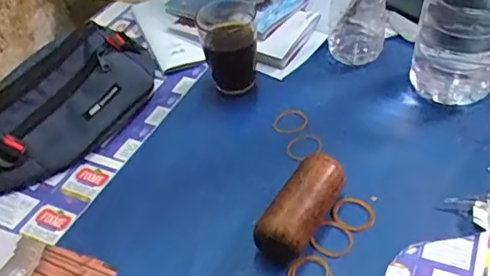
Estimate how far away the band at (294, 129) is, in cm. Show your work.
Opposite edges: (272, 124), (308, 118)
True size ~ 3.9 cm
Apparent size = sqrt((308 - 272)**2 + (124 - 118)**2) = 36 px
Focal length ~ 520 px
Distance = focal length * true size / apparent size = 520 * 3.9 / 36 = 56.3 cm
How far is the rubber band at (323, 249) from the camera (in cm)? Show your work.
Opposite edges: (321, 224), (352, 246)
True size ~ 3.3 cm
Apparent size = sqrt((352 - 321)**2 + (246 - 224)**2) = 38 px
Distance = focal length * true size / apparent size = 520 * 3.3 / 38 = 45.2 cm
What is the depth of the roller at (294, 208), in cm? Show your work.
Opposite edges: (336, 159), (266, 256)
True size ~ 10.0 cm
Apparent size = sqrt((336 - 266)**2 + (256 - 159)**2) = 120 px
Distance = focal length * true size / apparent size = 520 * 10.0 / 120 = 43.3 cm
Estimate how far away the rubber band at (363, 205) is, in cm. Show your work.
Opposite edges: (331, 214), (375, 214)
True size ~ 3.9 cm
Apparent size = 375 - 331 = 44 px
Distance = focal length * true size / apparent size = 520 * 3.9 / 44 = 46.1 cm
